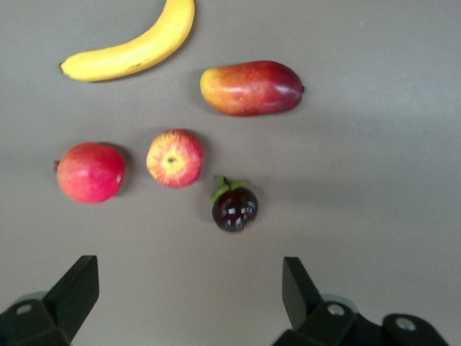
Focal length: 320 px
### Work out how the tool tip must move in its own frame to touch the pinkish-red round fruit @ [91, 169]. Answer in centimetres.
12.9 left, 2.7 up, 20.5 forward

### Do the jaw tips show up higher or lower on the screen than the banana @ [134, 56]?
Lower.

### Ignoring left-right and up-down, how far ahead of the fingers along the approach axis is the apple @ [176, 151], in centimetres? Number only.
20.5

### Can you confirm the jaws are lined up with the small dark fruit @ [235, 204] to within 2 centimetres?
Nope.

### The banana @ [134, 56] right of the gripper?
Nope.

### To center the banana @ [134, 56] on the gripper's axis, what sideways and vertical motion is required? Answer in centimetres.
7.9 left, 16.0 up

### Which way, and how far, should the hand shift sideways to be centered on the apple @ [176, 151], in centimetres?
2.9 left

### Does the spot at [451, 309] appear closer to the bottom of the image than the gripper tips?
Yep.

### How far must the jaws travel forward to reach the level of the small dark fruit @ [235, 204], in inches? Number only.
8.8

